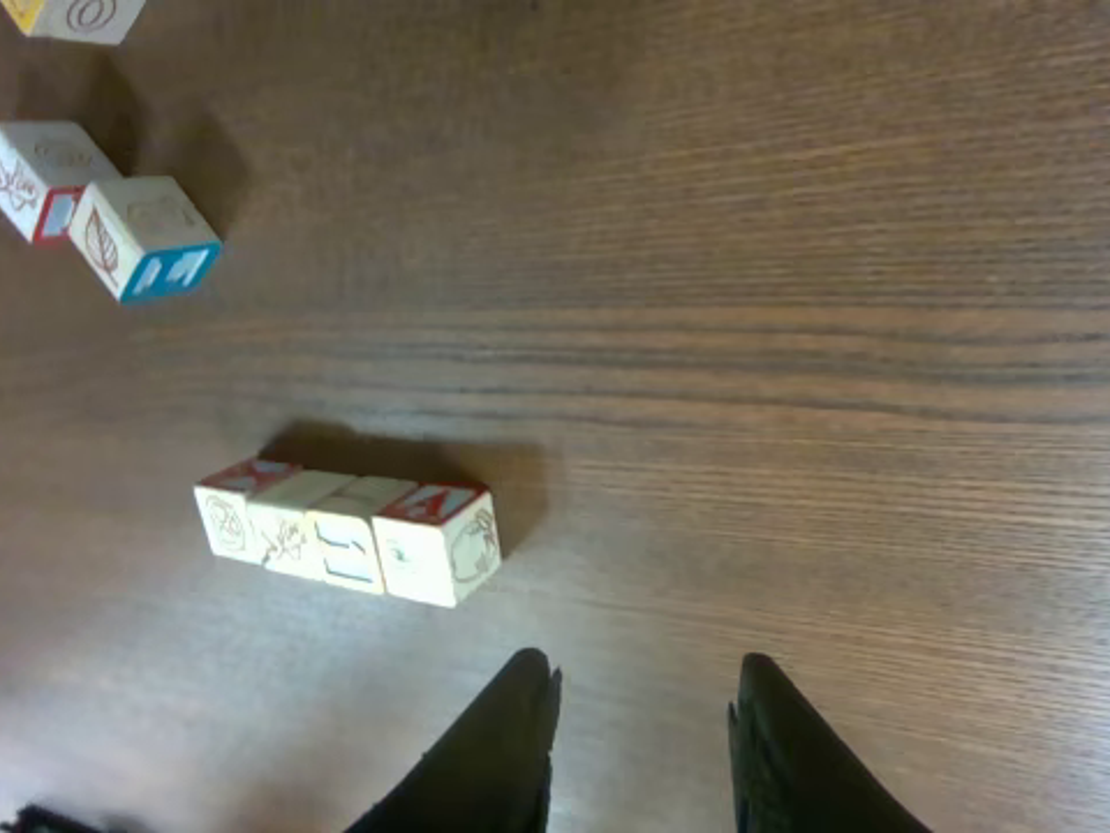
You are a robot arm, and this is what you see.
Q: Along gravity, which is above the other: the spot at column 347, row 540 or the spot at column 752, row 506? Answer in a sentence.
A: It's the spot at column 347, row 540.
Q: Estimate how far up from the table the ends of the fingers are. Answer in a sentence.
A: I'd estimate 5.0 inches.
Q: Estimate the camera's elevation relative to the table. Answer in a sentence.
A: It's 7.7 inches up.
